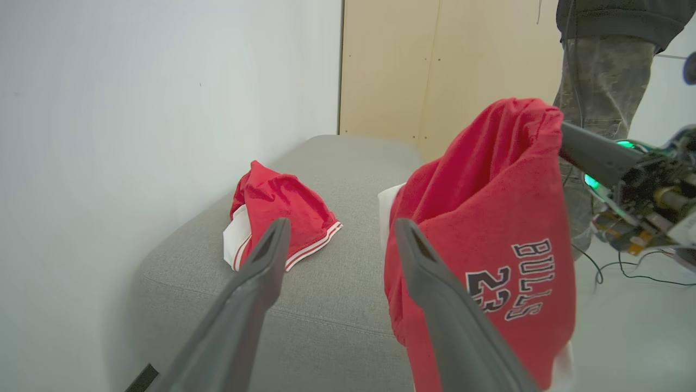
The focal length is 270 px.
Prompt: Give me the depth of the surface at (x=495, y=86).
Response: 150.1 centimetres

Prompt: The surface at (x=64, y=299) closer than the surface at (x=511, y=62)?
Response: yes

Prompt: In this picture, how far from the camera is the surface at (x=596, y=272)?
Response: 96.0 centimetres

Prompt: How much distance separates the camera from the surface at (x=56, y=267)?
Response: 36.7 centimetres

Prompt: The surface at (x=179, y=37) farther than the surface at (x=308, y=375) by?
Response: 14.1 centimetres

